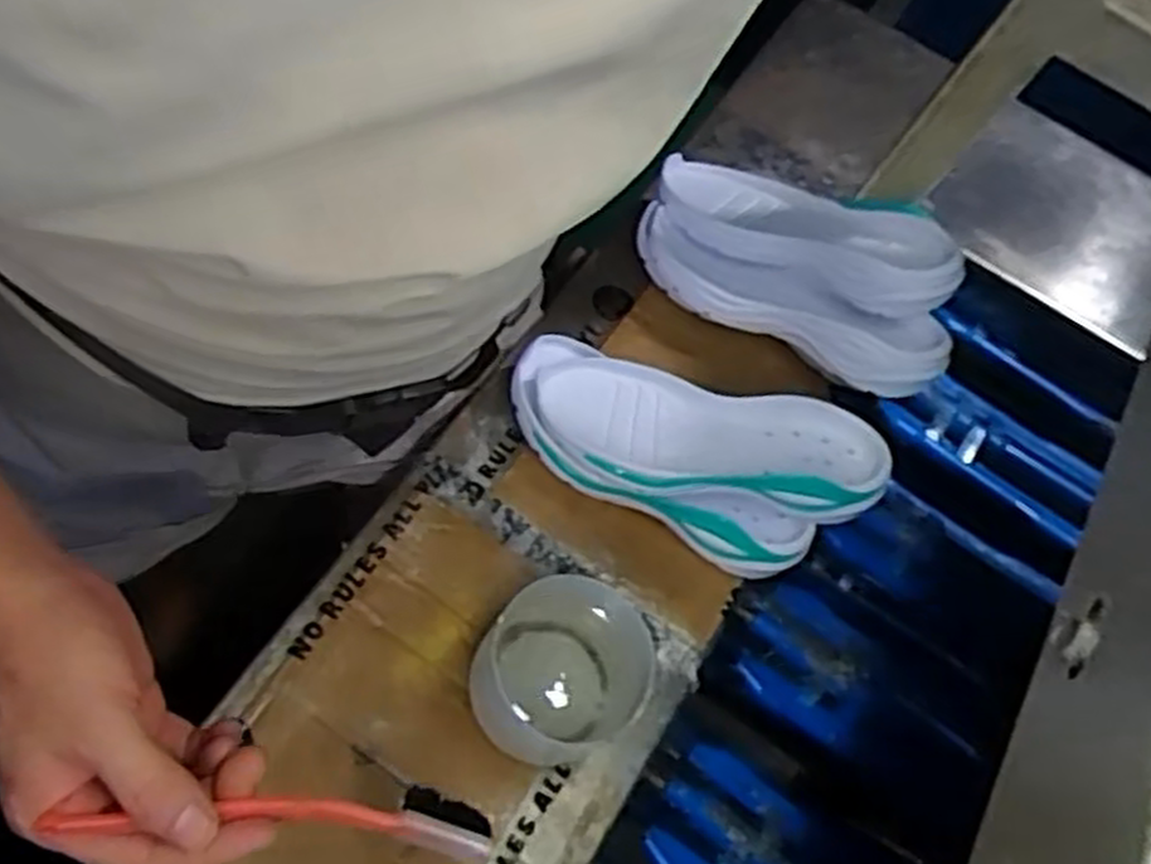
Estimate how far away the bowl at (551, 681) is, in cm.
59.3
